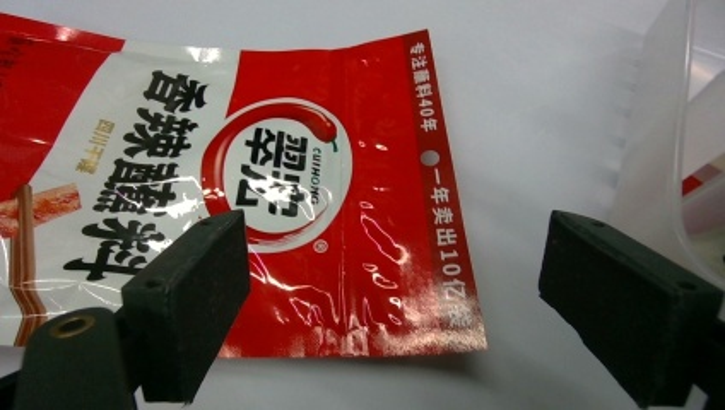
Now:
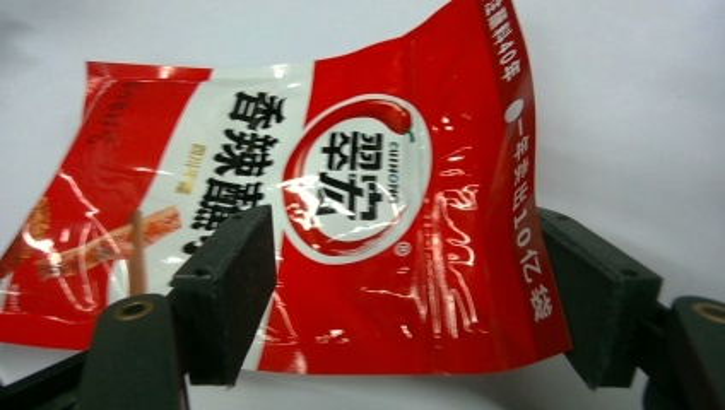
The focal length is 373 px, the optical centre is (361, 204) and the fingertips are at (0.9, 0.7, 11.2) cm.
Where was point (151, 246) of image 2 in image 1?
[42, 226]
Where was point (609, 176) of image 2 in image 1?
[493, 191]
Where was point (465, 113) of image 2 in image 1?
[387, 142]
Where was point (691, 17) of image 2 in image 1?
[559, 69]
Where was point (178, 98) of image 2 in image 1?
[82, 66]
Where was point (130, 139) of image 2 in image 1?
[19, 103]
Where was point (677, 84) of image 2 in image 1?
[547, 120]
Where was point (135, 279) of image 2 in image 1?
[20, 260]
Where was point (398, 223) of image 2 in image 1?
[317, 222]
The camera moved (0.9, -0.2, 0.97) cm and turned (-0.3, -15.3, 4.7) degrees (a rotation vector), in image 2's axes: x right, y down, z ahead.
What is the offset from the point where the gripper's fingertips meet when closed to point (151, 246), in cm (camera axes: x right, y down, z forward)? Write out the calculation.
Match in image 1: (42, 226)
Lens distortion: small
Corrected for the turn = (42, 226) rotated by (0.3, 15.3, -4.7) degrees = (187, 239)
Disparity in x = 187 - 151 = 36 px
Pixels from centre = 187 - 361 = -174 px
Depth = (focal length * move right - pixels from centre * move ahead) / disparity = (373 * 0.9 - (-174) * 0.97) / 36 = (335.7 - (-168.78)) / 36 = 504.48 / 36 = 14.0 cm
Right of the camera = (x - centre x) * depth / focal length = (151 - 361) * 14.0 / 373 = -7.9 cm
Down from the camera = (y - centre y) * depth / focal length = (246 - 204) * 14.0 / 373 = 1.6 cm
Offset = (right, down, depth) - fingertips = (-7.9, 1.6, 14.0) - (0.9, 0.7, 11.2) = (-8.8, 0.9, 2.8) cm
Would the fingertips close on that exact spot? no
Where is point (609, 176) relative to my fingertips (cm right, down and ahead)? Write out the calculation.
Match in image 1: (493, 191)
Lens distortion: small
Corrected for the turn = (493, 191) rotated by (0.3, 15.3, -4.7) degrees = (618, 170)
Disparity in x = 618 - 609 = 9 px, too small to triangulate
Estimated depth ≈ 14.1 cm
Right of the camera = (x - centre x) * depth / focal length = (609 - 361) * 14.1 / 373 = 9.4 cm
Down from the camera = (y - centre y) * depth / focal length = (176 - 204) * 14.1 / 373 = -1.1 cm
Offset = (right, down, depth) - fingertips = (9.4, -1.1, 14.1) - (0.9, 0.7, 11.2) = (8.5, -1.8, 2.9) cm
Would the fingertips close on that exact spot? no
